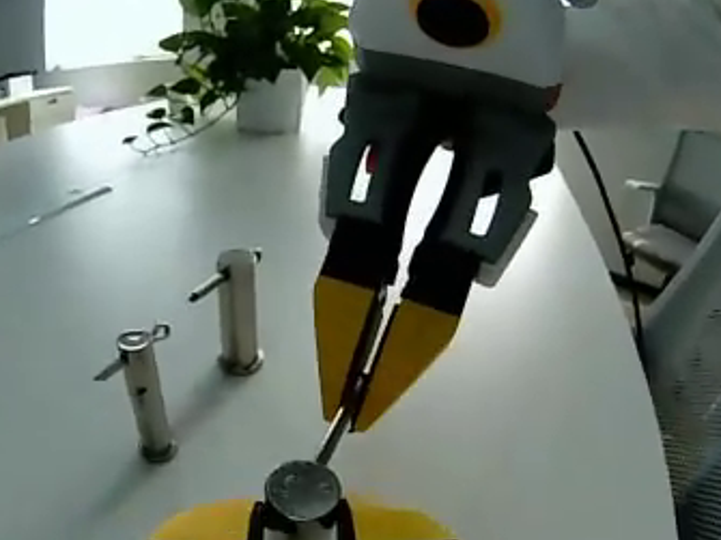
depth of pixel (50, 74)
Round it.
Answer: Somewhere near 3.10 m.
How far off is pixel (433, 487) from pixel (306, 493)? Round it.
Answer: Close to 0.10 m.
Can you tell how far pixel (13, 48) is from the camera? Round it.
Answer: The depth is 3.13 m.
Please tell me the depth of pixel (216, 44) as seen from the camera. Round it.
Answer: It's 0.70 m away.
camera to pixel (306, 493) distance pls
Round it.
Answer: About 0.11 m.
How far is pixel (13, 48) from pixel (216, 44)? Round it.
Answer: Roughly 4.31 m in a straight line.
